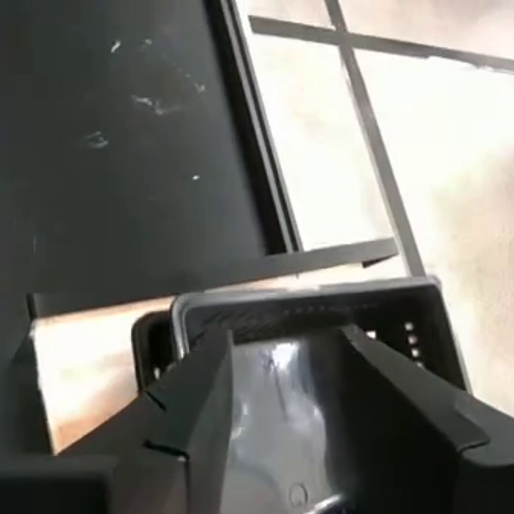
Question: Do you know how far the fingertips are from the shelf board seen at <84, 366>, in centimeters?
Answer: 14.3

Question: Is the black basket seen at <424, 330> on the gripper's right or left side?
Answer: right

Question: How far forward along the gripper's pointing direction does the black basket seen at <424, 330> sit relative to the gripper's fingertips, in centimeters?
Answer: 12.8

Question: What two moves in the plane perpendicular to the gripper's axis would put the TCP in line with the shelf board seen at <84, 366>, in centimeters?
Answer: left by 8.5 and down by 6.1

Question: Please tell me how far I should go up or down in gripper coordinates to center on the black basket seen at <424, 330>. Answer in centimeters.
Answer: down by 5.7

